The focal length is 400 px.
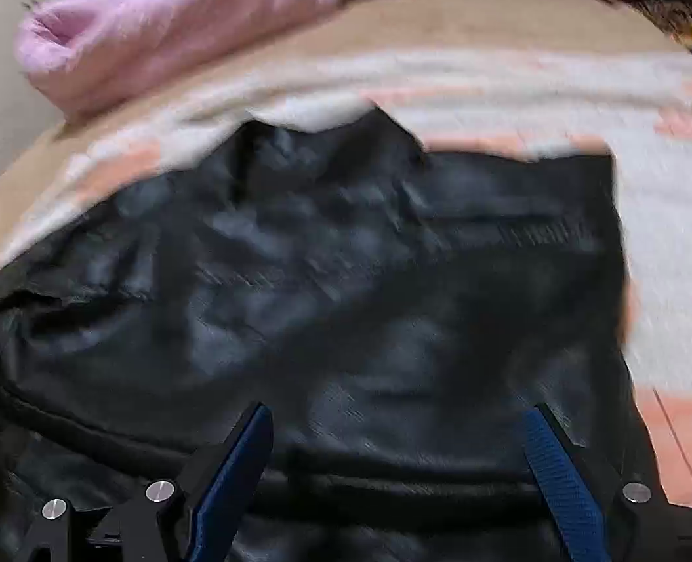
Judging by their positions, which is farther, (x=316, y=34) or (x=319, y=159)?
(x=316, y=34)

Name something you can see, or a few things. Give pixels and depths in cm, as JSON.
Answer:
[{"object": "bed", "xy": [500, 21], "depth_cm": 64.4}]

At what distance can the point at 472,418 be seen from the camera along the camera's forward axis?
0.404 feet

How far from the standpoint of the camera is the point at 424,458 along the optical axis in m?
0.118

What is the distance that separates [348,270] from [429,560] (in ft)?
0.402

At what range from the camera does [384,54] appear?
501 millimetres

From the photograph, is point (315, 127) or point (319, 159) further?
point (315, 127)

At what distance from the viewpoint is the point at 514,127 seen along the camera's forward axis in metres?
0.297

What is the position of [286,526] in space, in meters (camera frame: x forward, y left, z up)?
(0.124, 0.024, -0.087)

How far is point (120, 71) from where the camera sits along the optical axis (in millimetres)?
778

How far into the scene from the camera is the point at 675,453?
10.7 centimetres

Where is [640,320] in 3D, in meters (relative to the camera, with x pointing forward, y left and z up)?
(0.155, -0.139, -0.017)

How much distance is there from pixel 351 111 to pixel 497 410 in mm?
325

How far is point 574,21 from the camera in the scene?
24.80 inches

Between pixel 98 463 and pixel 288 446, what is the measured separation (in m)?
0.112

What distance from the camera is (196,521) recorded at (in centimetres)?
6.6

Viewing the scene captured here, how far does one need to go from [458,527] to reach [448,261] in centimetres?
10.6

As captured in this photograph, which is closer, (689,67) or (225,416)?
(225,416)
